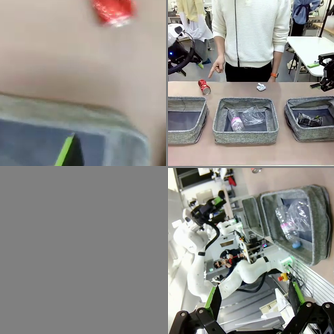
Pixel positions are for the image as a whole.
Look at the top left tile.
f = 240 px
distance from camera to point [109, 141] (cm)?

36.5 centimetres

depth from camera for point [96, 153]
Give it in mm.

368 millimetres

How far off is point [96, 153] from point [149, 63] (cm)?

16.5 centimetres

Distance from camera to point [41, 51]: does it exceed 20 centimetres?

yes

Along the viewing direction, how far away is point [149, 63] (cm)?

36.6 centimetres

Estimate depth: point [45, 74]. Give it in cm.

35.9 centimetres

